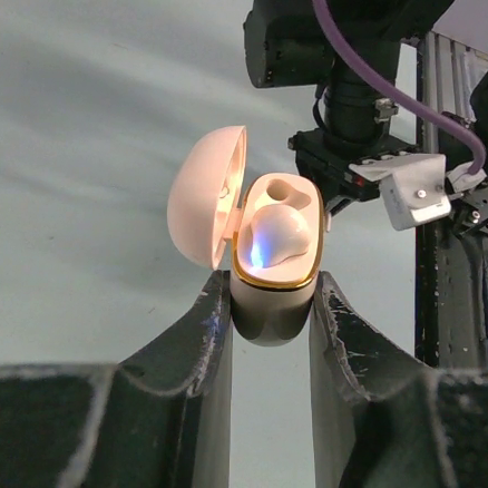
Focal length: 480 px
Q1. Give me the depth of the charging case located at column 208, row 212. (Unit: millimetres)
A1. Approximately 116mm.

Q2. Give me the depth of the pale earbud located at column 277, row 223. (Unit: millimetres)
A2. Approximately 113mm.

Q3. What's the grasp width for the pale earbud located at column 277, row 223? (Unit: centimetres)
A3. 1.4cm, roughly.

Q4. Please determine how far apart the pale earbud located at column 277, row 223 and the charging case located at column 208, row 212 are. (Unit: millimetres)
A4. Around 17mm.

